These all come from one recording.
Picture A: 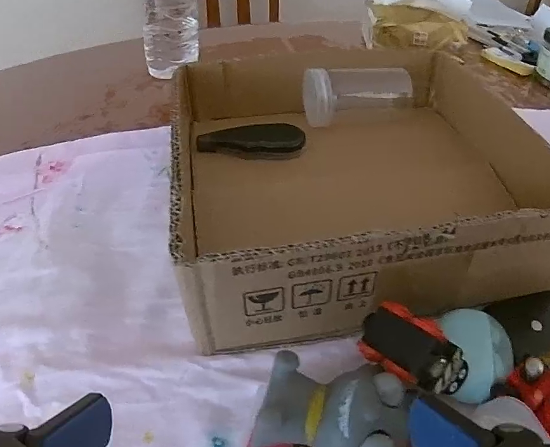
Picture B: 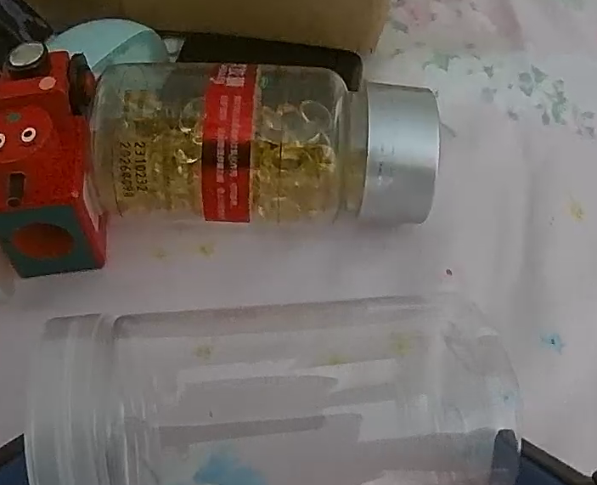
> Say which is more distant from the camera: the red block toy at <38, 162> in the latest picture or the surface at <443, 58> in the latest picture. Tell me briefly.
It's the surface at <443, 58> in the latest picture.
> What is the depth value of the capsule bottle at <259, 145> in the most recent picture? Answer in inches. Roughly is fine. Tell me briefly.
It's 6 inches away.
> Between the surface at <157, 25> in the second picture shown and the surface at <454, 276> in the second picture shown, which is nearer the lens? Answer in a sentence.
That would be the surface at <454, 276> in the second picture shown.
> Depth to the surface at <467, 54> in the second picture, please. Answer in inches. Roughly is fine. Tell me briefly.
Approximately 9 inches.
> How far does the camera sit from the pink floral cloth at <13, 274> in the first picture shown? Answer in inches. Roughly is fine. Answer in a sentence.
The pink floral cloth at <13, 274> in the first picture shown sits about 11 inches away.
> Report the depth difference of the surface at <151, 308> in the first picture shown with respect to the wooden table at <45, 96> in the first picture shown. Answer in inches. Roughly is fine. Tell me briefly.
Around -9 inches, I think.
